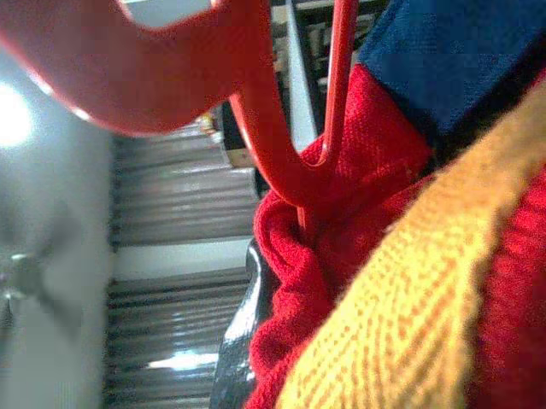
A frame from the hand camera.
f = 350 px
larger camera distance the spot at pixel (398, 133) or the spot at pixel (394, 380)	The spot at pixel (398, 133)
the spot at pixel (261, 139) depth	6.8 cm
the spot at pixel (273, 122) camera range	6.7 cm
